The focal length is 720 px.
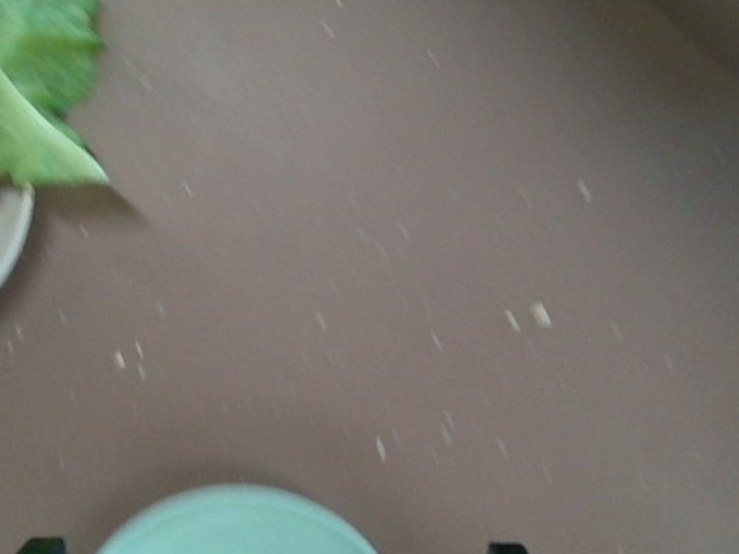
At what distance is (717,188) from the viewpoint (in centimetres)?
44.0

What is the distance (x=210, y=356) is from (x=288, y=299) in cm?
5.7

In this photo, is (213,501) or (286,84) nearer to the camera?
(213,501)

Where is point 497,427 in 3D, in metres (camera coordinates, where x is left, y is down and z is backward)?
(-0.075, 0.089, -0.425)

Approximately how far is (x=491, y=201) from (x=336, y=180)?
0.305 ft

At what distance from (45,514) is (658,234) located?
399 millimetres

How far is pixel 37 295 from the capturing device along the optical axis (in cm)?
41.0

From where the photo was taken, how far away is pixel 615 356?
43.2 cm

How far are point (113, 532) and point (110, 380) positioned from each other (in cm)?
8.9

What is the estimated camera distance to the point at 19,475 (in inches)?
15.93

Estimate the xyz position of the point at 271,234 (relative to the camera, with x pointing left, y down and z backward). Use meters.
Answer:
(0.058, -0.025, -0.421)

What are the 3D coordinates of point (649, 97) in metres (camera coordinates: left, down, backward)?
(-0.167, -0.107, -0.440)

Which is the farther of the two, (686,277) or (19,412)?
(686,277)

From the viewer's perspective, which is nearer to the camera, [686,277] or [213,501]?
[213,501]

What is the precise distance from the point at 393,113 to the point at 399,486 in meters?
0.220

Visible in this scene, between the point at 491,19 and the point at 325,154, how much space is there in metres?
0.128

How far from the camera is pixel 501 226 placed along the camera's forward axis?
0.430 meters

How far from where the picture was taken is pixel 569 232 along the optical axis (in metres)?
0.433

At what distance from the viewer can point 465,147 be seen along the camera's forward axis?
431mm

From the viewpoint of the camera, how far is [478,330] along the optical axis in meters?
0.427

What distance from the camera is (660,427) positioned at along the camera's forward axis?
1.418 ft
